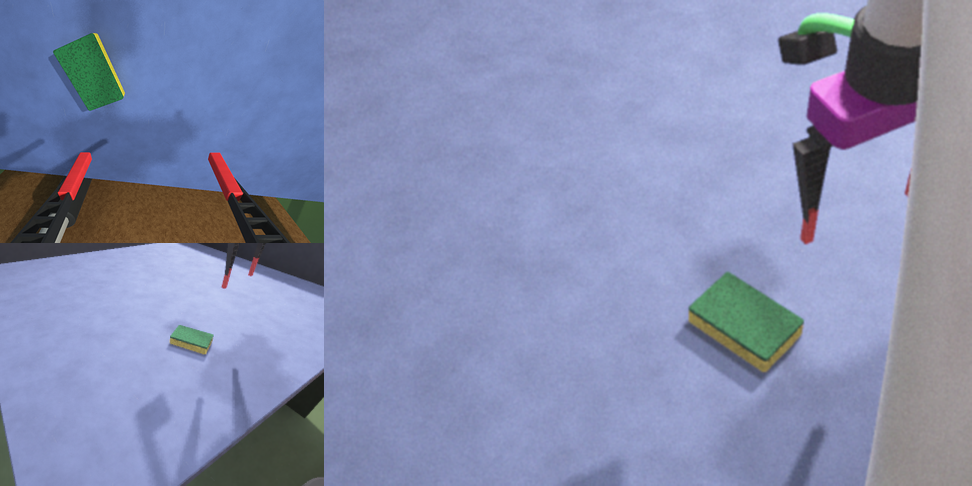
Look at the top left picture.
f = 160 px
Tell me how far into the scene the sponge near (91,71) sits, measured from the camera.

About 0.224 metres.

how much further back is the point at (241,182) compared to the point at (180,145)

About 0.069 metres.

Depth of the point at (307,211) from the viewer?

About 1.677 metres.

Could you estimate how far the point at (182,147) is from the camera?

About 0.335 metres.

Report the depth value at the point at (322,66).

About 0.275 metres.

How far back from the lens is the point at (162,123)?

About 0.304 metres.

